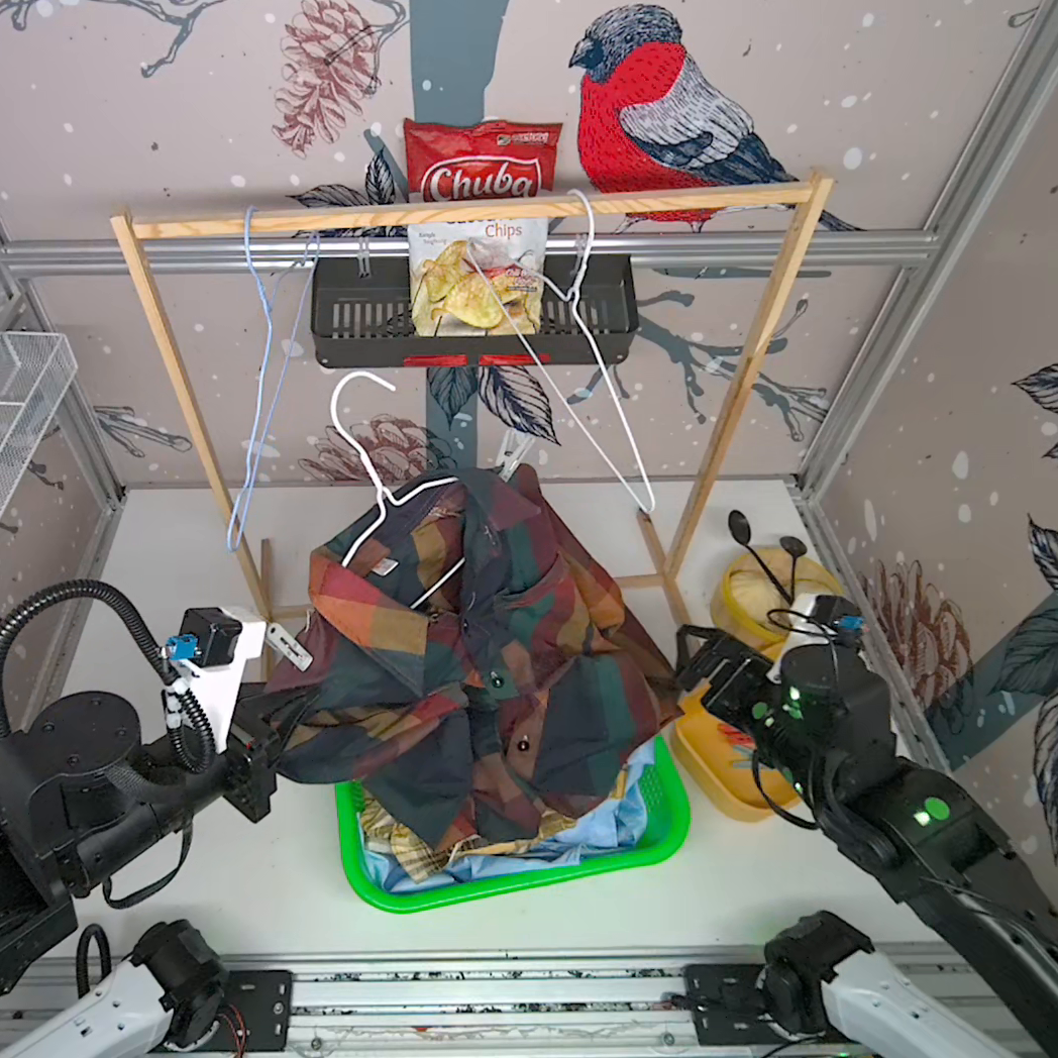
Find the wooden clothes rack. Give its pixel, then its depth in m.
(243, 545), 0.943 m
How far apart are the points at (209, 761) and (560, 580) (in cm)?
41.7
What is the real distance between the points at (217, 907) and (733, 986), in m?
0.556
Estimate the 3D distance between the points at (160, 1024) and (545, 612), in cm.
50.2
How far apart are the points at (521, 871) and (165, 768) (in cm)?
44.2
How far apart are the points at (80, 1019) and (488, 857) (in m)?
0.402
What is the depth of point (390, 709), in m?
0.674
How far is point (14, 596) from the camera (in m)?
1.008
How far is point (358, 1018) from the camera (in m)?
0.754
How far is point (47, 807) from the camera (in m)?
0.387
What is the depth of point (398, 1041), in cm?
73.8
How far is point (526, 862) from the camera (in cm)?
75.5
